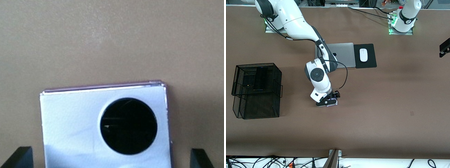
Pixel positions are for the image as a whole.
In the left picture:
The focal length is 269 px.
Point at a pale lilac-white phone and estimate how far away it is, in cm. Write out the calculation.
Pixel: (106, 154)
Opposite edges: (45, 161), (170, 151)
Apparent size = √((170 − 45)² + (161 − 151)²) = 125 px
True size ≈ 7.1 cm
Distance = focal length × true size / apparent size = 269 × 7.1 / 125 = 15.3 cm
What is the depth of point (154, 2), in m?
0.168
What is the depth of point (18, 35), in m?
0.177
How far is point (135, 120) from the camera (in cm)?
14.7
